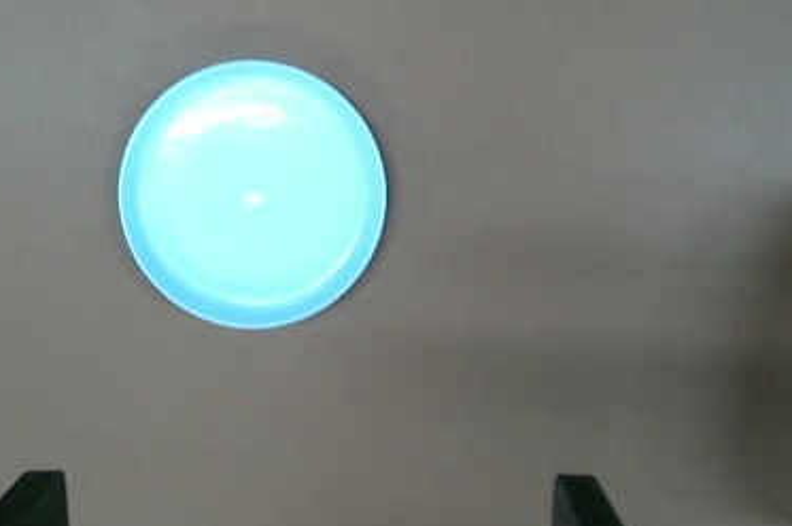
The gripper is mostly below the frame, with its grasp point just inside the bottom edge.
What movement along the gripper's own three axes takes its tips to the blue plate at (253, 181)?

left 6.6 centimeters / up 4.6 centimeters / forward 42.4 centimeters

